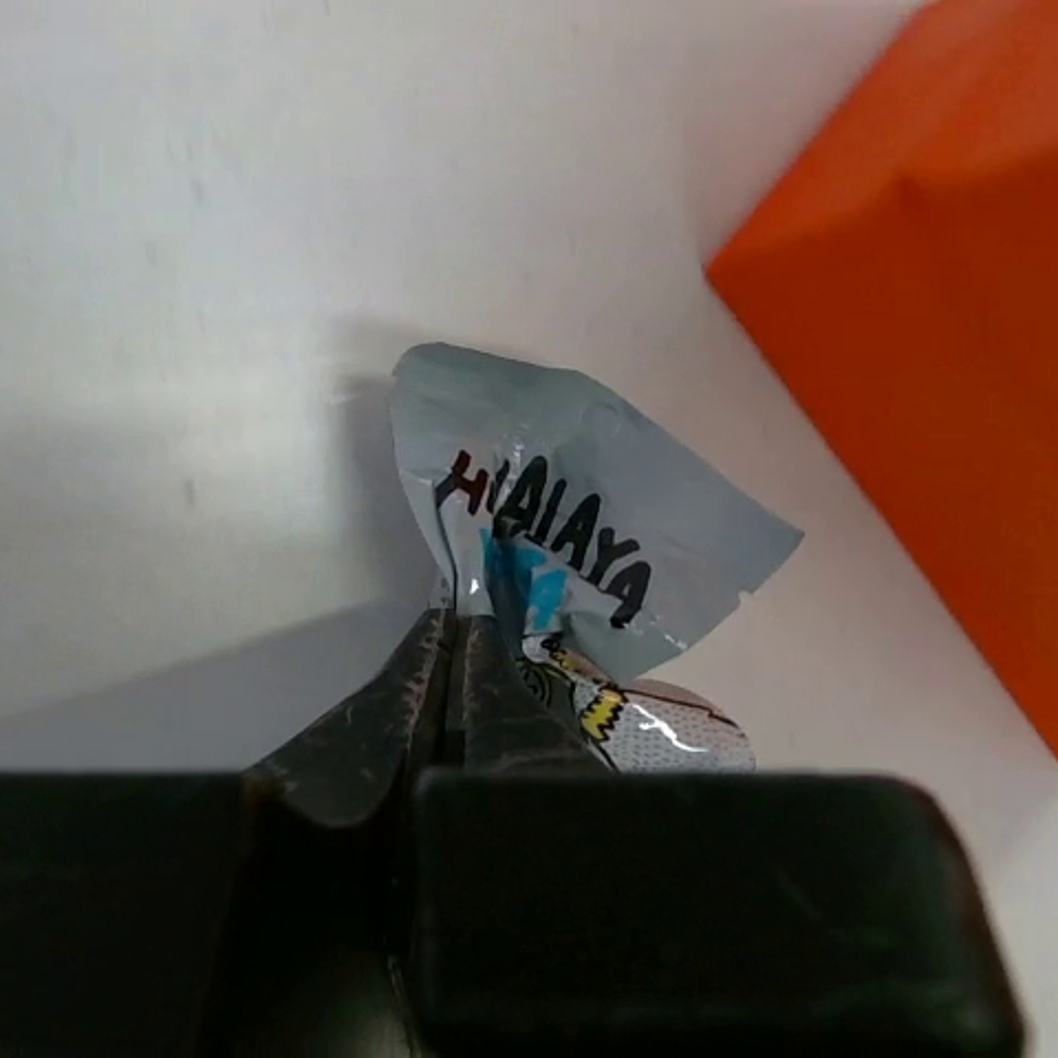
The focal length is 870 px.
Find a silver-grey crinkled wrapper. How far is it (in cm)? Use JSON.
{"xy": [574, 523], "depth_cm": 15.5}
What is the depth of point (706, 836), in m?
0.03
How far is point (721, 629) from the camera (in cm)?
20.7
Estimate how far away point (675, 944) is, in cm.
3.1
